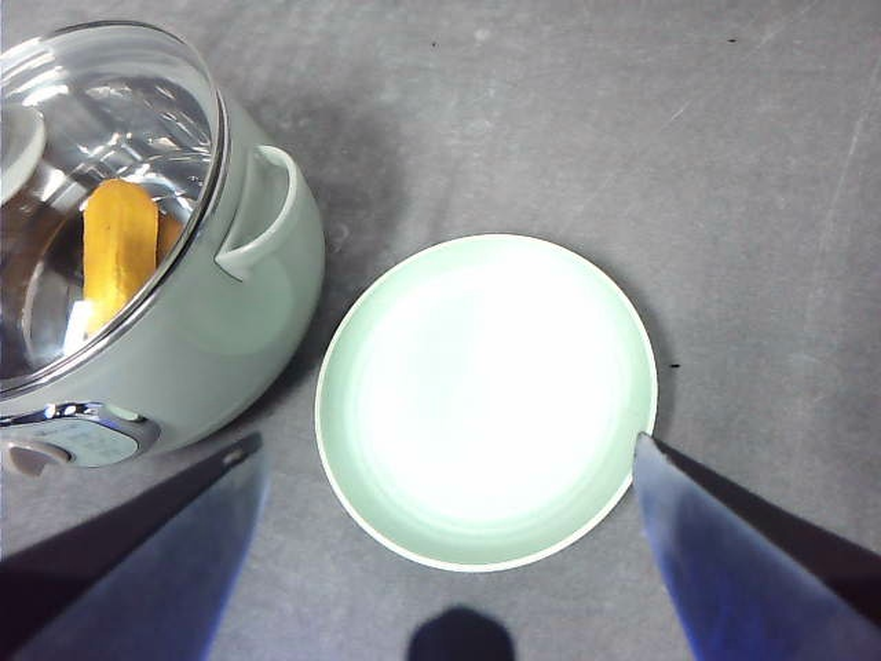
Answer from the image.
Suppose a hand presses on the camera-view right side of the small smooth yellow-orange corn cob seen at column 120, row 216 and shoves it sideways; will the small smooth yellow-orange corn cob seen at column 120, row 216 go away from the gripper or toward the gripper?
[A] away from the gripper
[B] toward the gripper
Answer:
[A] away from the gripper
Which half of the picture would contain the small smooth yellow-orange corn cob seen at column 120, row 216, right or left, after a flip that keeps the left and right edges where they are?
[A] left
[B] right
Answer:
[A] left
